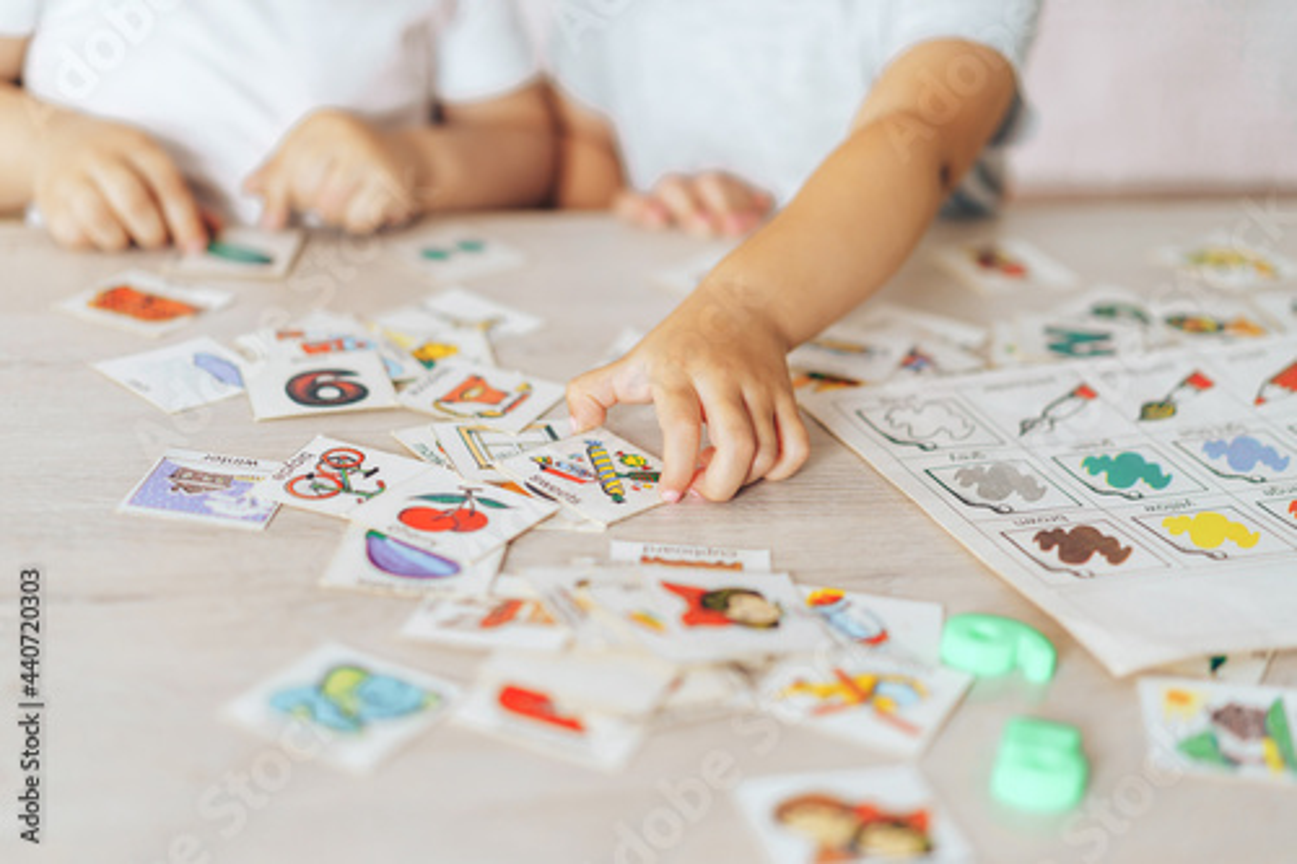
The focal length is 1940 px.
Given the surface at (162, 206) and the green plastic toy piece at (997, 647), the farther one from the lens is the surface at (162, 206).
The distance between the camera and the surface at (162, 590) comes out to 0.46 m.
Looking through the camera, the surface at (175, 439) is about 0.53 m away.
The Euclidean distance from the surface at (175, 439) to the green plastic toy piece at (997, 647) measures 0.23 m.
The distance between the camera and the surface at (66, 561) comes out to 0.47 m.
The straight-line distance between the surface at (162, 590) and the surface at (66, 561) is 0.03 m.
